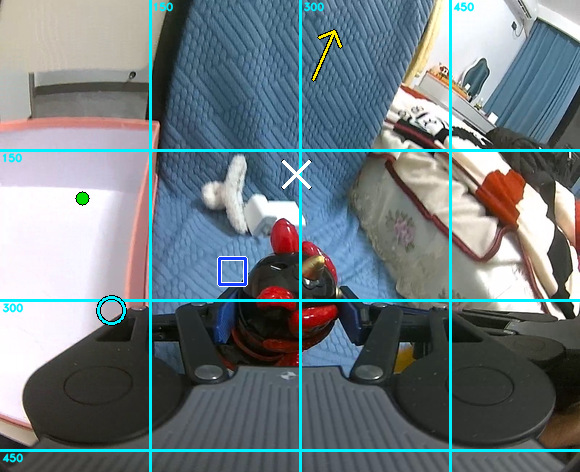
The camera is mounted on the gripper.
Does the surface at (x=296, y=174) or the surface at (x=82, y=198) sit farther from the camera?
surface at (x=296, y=174)

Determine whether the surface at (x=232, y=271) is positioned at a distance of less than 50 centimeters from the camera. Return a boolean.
true

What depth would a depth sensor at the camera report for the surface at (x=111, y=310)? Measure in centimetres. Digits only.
24.5

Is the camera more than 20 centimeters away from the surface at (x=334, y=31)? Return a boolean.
true

